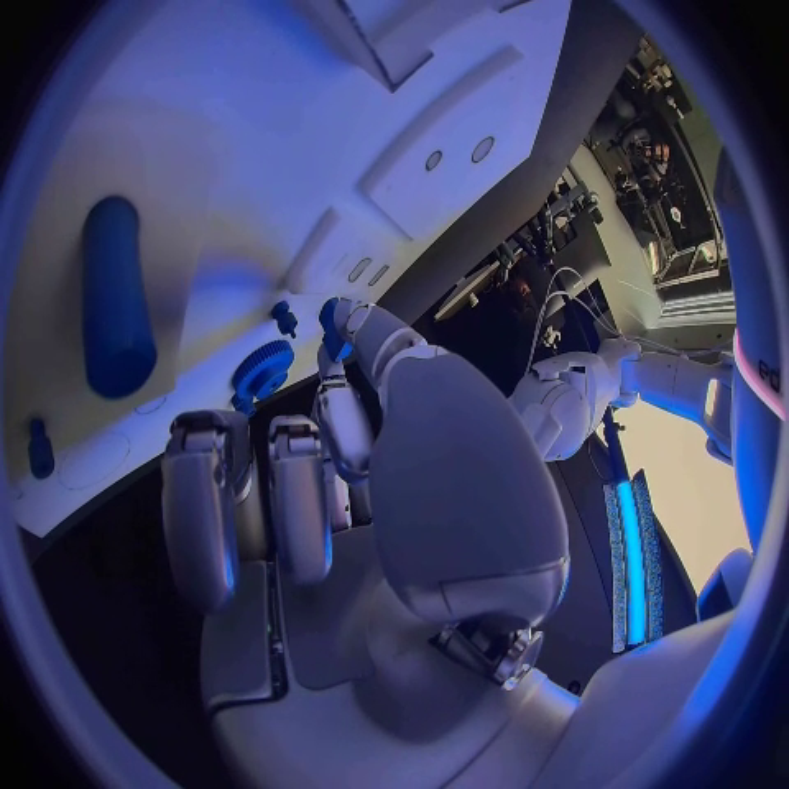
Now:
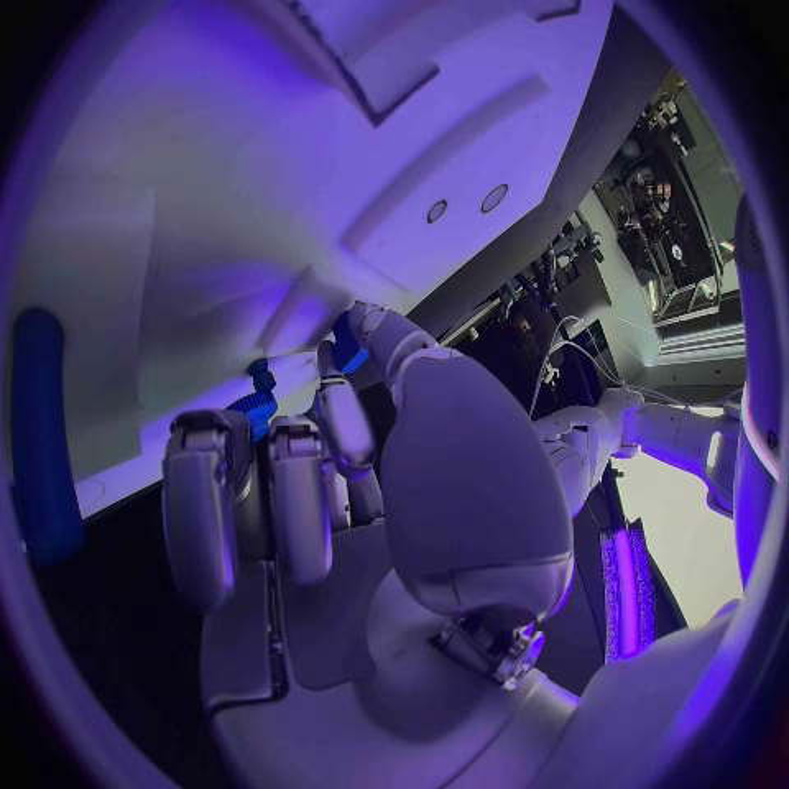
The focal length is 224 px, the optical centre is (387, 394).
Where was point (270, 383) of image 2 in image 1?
[292, 322]
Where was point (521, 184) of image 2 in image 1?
[505, 138]
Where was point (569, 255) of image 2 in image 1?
[566, 216]
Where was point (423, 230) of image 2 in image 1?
[423, 178]
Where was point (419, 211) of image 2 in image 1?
[420, 160]
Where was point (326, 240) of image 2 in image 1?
[345, 185]
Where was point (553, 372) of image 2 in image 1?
[554, 335]
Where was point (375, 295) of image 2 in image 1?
[383, 243]
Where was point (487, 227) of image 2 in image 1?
[479, 178]
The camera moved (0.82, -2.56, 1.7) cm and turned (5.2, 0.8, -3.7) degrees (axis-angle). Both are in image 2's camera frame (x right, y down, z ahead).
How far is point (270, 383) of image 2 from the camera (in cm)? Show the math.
In image 1: (292, 322)
Lens distortion: too large to triangulate
Estimated depth ≈ 12.7 cm
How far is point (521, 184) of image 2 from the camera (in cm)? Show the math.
In image 1: (505, 138)
Lens distortion: too large to triangulate
Estimated depth ≈ 10.9 cm
